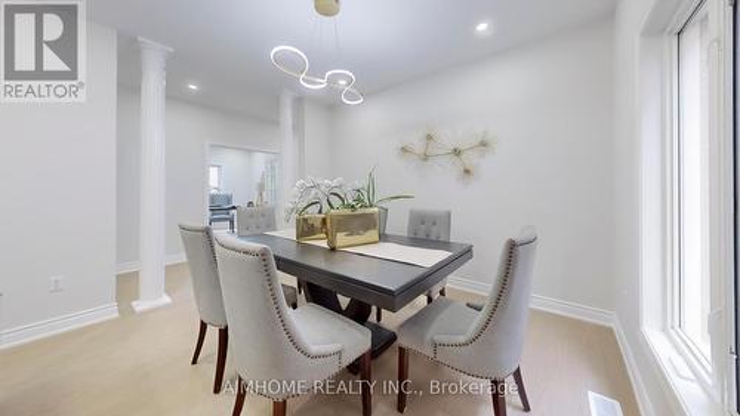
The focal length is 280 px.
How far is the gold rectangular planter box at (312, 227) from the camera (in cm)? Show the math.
Edges: (295, 227), (325, 227)
Real size ≈ 22.2 cm
Apparent size = 325 − 295 = 30 px
Depth = focal length × real size / apparent size = 280 × 22.2 / 30 = 207.2 cm
